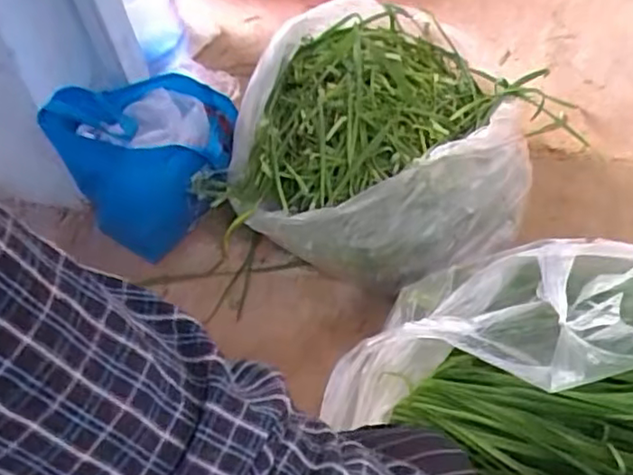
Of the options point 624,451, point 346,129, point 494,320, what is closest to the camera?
point 624,451

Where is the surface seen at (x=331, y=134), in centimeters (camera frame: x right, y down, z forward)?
(2.4, -15.3, 92.3)

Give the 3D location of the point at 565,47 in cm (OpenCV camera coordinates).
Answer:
(58.9, -45.1, 140.5)

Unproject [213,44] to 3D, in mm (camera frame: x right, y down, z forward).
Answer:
(-218, -415, 1369)

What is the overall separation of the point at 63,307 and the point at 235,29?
124.9cm

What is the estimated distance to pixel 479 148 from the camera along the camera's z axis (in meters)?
0.900

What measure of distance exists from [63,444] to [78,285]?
0.059m

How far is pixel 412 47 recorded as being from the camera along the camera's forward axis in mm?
1040

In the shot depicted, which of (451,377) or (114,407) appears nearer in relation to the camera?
(114,407)

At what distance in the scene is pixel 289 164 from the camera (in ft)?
3.082

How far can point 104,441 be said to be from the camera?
252 mm

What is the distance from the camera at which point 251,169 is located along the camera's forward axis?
972 mm

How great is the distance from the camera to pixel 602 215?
97.7cm

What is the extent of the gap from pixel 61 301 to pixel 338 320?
789 mm

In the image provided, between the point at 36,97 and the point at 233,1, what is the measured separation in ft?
1.952

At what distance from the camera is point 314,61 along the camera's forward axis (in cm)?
100.3

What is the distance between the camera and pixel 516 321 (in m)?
0.729

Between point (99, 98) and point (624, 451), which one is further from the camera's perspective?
point (99, 98)

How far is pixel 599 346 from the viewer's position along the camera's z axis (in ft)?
2.042

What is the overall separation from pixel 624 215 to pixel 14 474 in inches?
38.03

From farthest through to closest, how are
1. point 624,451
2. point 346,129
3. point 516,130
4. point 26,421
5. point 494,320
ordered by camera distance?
point 516,130 → point 346,129 → point 494,320 → point 624,451 → point 26,421

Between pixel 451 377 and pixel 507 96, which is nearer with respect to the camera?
pixel 451 377

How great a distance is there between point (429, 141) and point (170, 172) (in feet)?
1.296
